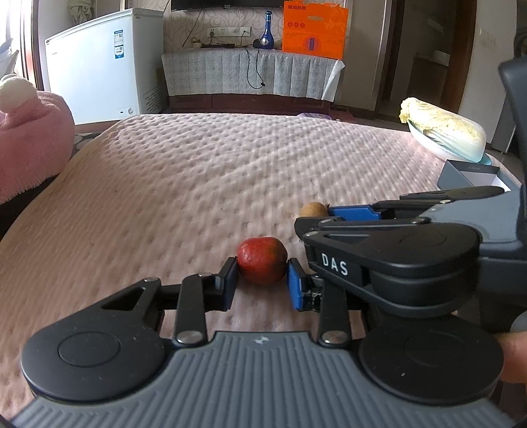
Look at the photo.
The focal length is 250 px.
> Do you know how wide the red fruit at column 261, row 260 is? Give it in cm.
3.0 centimetres
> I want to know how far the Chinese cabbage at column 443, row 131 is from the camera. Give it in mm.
359 millimetres
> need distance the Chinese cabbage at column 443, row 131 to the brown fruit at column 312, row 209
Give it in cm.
37.2 centimetres
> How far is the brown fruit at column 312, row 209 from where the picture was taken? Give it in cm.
19.6 centimetres
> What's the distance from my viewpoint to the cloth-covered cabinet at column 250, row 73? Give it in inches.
57.6 inches
